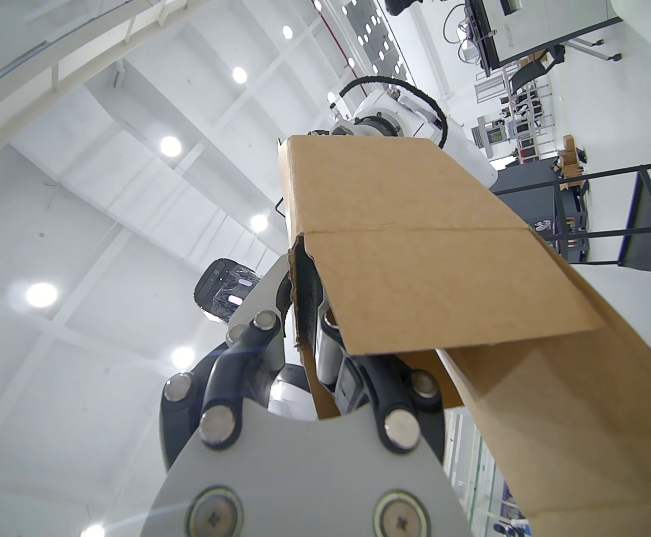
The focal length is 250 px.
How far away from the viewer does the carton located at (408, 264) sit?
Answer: Estimated at 9 cm.
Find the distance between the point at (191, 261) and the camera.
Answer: 306 cm.
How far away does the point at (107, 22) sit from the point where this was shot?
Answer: That's 188 cm.
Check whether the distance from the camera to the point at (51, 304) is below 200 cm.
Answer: No.
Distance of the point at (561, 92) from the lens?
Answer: Its depth is about 371 cm.
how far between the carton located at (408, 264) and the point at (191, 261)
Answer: It's about 337 cm.
